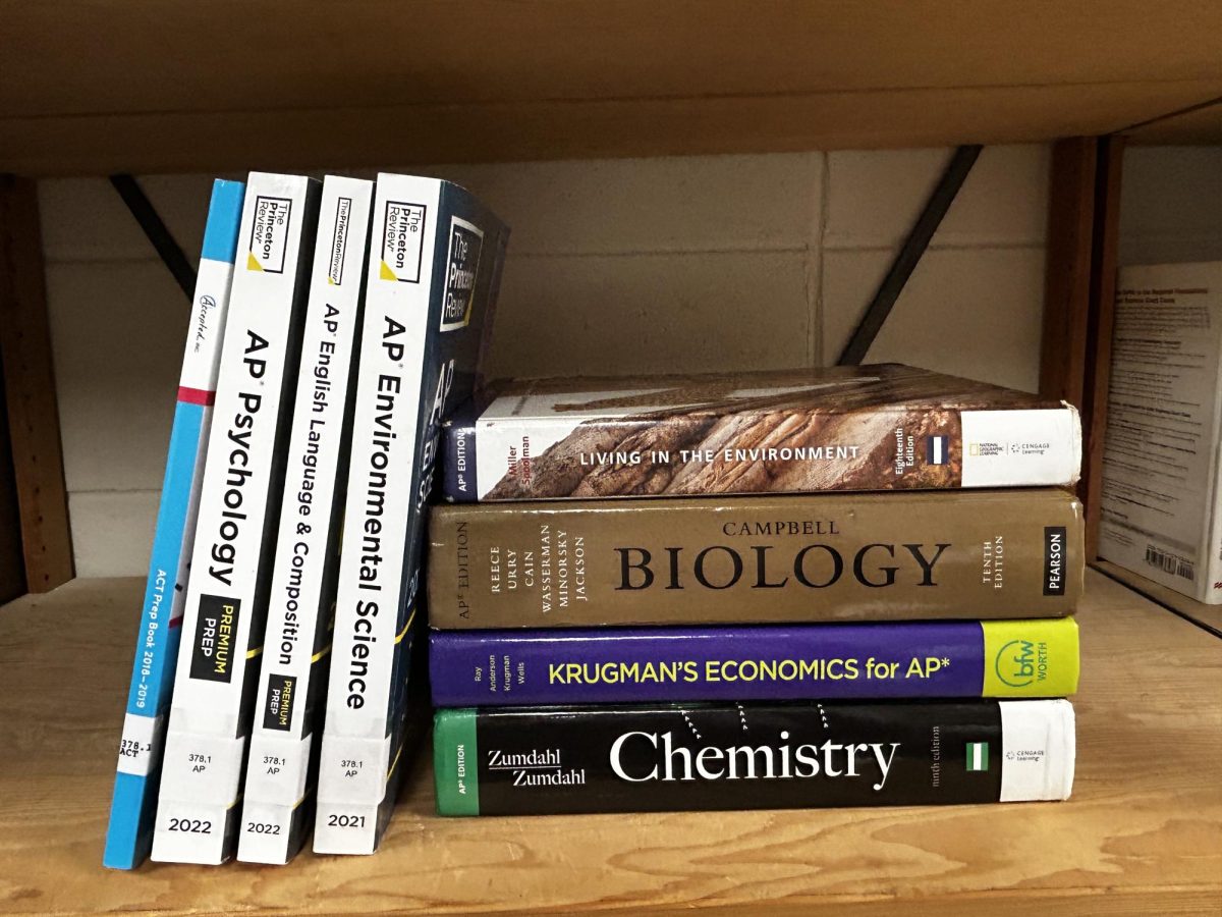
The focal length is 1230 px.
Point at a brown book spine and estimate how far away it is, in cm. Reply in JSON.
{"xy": [757, 557], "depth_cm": 52.0}
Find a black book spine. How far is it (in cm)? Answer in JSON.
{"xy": [746, 754], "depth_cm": 52.9}
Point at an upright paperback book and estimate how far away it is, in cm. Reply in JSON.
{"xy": [236, 525], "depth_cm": 49.6}
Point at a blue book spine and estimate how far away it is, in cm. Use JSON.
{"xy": [171, 542], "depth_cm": 49.6}
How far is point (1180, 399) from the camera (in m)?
0.75
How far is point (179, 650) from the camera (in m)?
0.50
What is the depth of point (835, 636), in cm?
52.6
